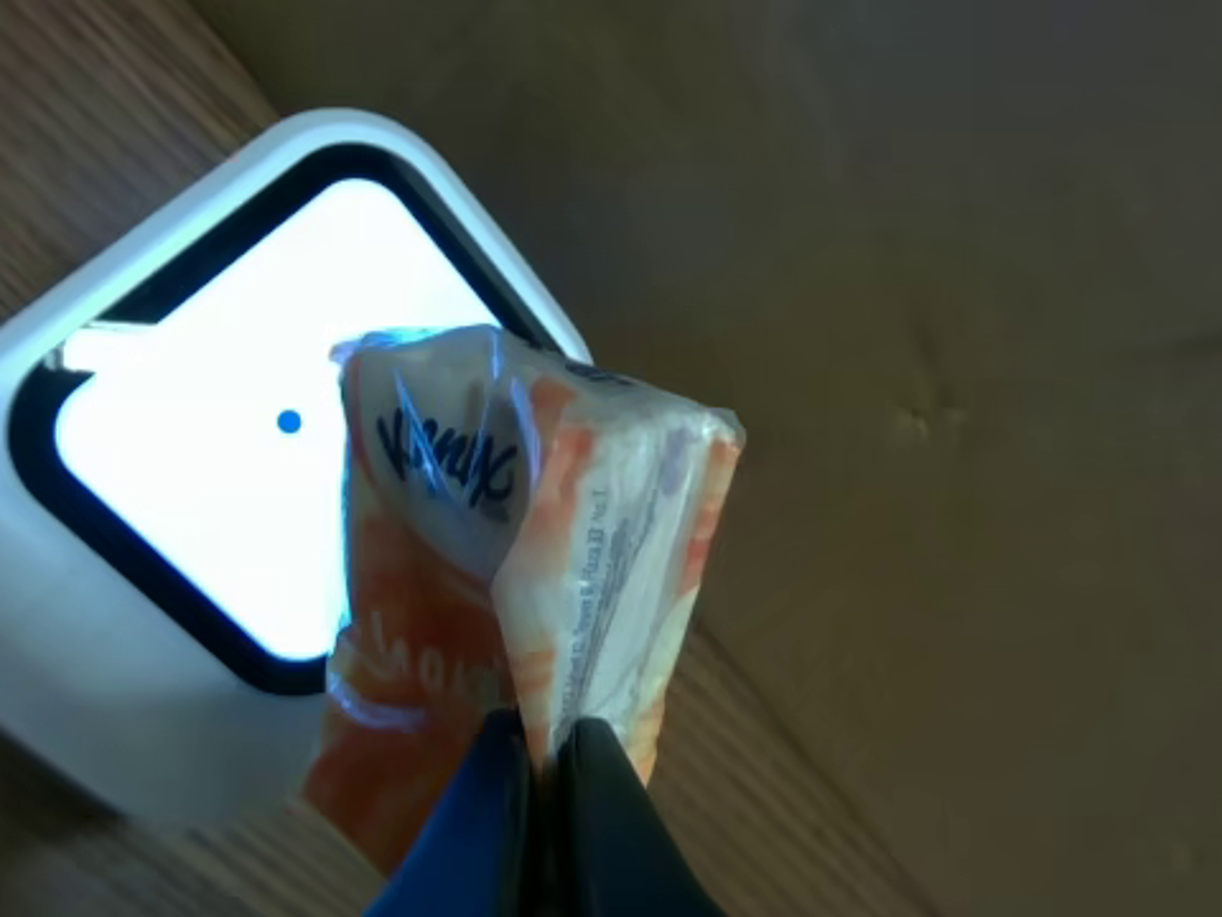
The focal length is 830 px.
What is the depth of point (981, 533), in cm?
23.1
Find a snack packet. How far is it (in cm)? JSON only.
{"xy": [540, 472], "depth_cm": 8.7}
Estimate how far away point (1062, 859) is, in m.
0.310
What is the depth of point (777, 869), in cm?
29.7
